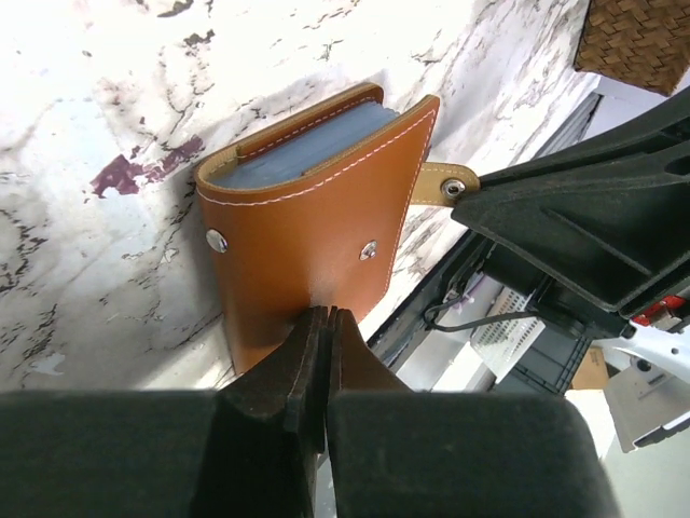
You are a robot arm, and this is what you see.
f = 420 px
(1) i need the depth for the spot at (160, 357)
(in cm)
Solution: Roughly 12.5 centimeters.
(2) Need to know the nearer one: the spot at (100, 116) or the spot at (250, 105).
Solution: The spot at (100, 116).
(3) For this image, is the spot at (96, 356) less than 23 centimeters away from the camera? Answer yes or no.
Solution: Yes.
